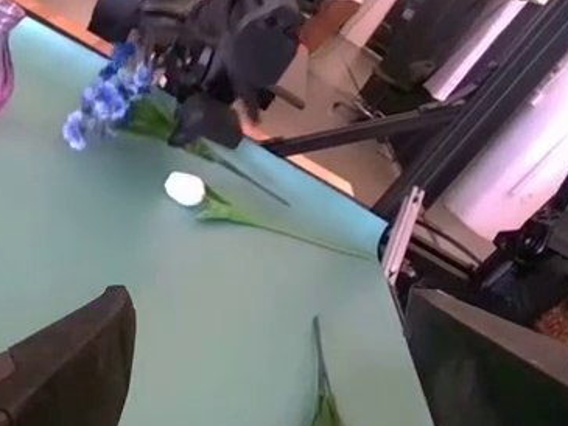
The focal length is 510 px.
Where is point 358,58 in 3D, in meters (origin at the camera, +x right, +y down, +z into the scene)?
(0.748, -1.587, 5.296)

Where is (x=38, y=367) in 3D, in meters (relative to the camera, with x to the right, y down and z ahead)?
(-0.033, 0.021, 0.065)

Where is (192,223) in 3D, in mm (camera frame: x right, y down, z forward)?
(-98, 11, 529)

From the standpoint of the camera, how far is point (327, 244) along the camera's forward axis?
675 mm

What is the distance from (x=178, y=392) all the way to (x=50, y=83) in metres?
0.416

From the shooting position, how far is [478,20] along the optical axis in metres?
4.388

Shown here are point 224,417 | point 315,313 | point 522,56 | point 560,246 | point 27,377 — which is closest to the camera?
point 27,377

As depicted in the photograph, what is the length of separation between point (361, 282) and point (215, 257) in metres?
0.227

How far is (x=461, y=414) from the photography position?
0.293 ft

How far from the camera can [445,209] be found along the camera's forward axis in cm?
444.3

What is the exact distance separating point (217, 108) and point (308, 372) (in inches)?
10.28

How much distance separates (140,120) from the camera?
0.569 meters

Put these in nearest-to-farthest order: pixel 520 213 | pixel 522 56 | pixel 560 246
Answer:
1. pixel 522 56
2. pixel 560 246
3. pixel 520 213

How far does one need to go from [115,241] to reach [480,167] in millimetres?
4253

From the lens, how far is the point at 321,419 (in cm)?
38.2

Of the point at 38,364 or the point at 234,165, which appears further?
the point at 234,165

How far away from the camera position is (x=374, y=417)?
459 mm

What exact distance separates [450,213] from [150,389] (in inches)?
171.82

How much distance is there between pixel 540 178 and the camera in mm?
4132

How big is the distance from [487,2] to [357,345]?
15.000 ft

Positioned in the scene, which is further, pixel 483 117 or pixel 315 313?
pixel 483 117

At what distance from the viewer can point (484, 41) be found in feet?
14.036

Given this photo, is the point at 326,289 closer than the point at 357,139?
Yes
